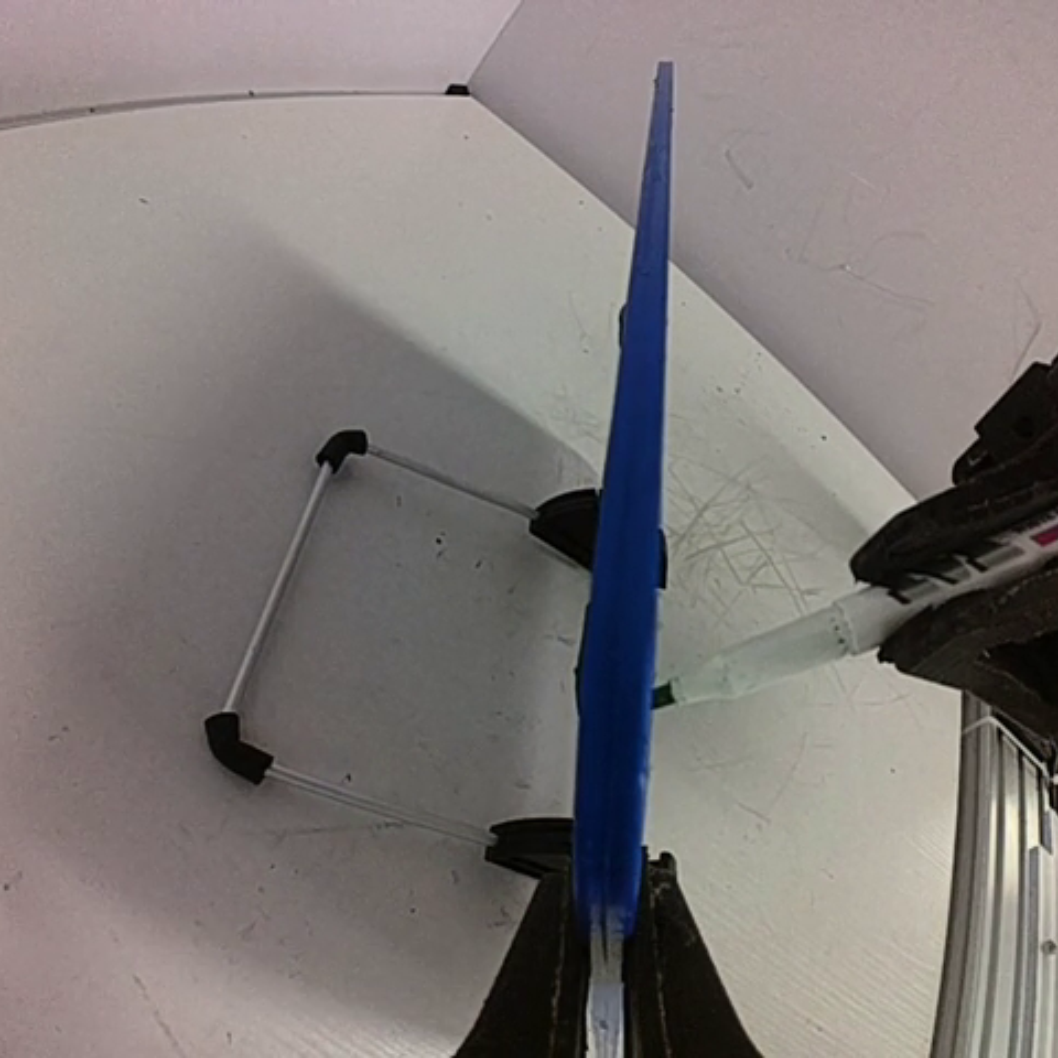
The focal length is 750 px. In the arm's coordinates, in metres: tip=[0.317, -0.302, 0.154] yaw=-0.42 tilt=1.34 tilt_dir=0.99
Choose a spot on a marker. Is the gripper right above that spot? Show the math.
Marker: at (849, 627)
Where the gripper would land: (328, 1011)
Gap right in the image ≈ 0.026 m
Gap up in the image ≈ 0.040 m
Image right, in the arm's axes = (cos(yaw), sin(yaw)) = (cos(-0.42), sin(-0.42)) = (0.913, -0.408)
Image up, in the arm's axes = (-sin(yaw), cos(yaw)) = (0.408, 0.913)
Move = gap right × image right + gap up × image up = 0.026 × (0.913, -0.408) + 0.040 × (0.408, 0.913) = (0.040, 0.026) m
Goal = tip + move = (0.317, -0.302) + (0.040, 0.026) = (0.357, -0.276) m
Length of the move = √(0.040² + 0.026²) = 0.048 m
Lined up (within 0.02 m)? 0.048 ≥ 0.02, so no
